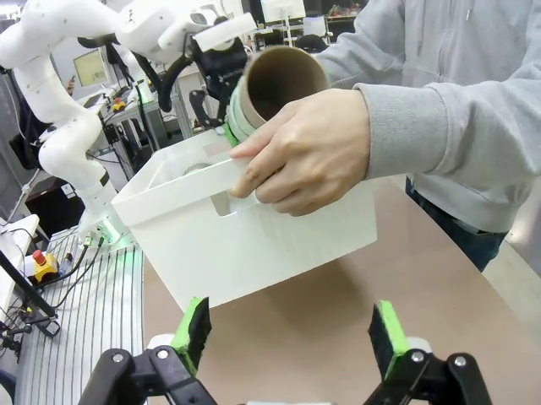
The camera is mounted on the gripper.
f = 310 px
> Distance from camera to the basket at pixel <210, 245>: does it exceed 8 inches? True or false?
true
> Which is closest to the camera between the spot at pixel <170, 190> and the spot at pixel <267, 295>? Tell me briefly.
Should be the spot at pixel <170, 190>.
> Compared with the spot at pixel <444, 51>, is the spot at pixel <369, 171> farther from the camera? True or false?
false
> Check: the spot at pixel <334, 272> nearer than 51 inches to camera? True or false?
true
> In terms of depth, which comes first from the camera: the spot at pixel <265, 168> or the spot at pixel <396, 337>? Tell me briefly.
the spot at pixel <396, 337>
